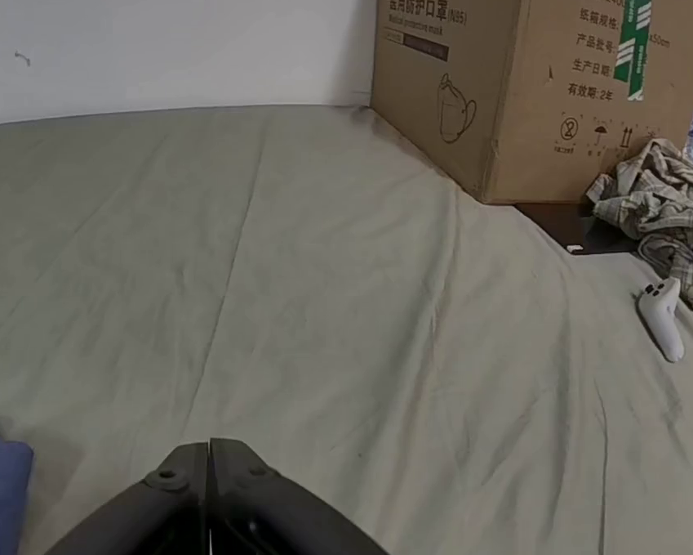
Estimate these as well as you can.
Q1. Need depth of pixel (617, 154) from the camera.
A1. 78.5 centimeters

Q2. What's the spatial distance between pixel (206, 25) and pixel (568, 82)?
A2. 82.0 centimeters

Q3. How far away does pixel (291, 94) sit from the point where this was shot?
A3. 115.0 centimeters

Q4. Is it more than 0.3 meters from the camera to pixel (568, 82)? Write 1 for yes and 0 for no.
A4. 1

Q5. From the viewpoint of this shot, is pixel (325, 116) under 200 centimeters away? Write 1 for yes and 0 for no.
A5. 1

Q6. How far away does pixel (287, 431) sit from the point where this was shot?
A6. 35.4 centimeters

